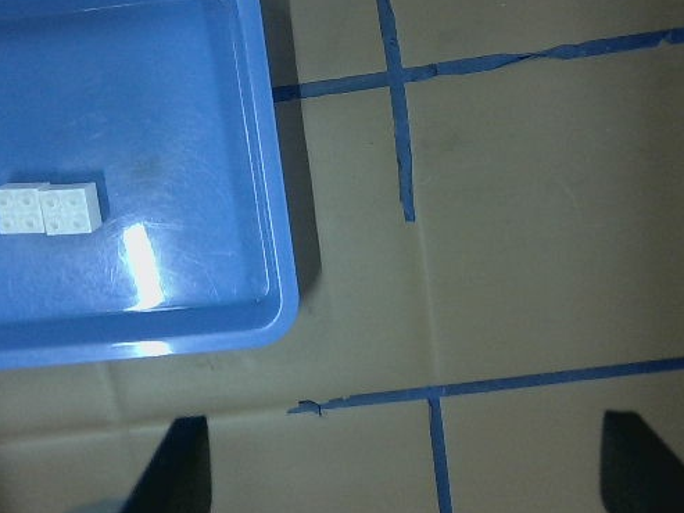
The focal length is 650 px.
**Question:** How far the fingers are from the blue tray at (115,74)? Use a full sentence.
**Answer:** The blue tray at (115,74) is located 35.6cm from the end effector's fingertips.

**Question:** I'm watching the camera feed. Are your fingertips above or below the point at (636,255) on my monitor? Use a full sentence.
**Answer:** In the photo, the fingertips are below the point at (636,255).

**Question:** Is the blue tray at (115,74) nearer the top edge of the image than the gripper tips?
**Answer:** Yes.

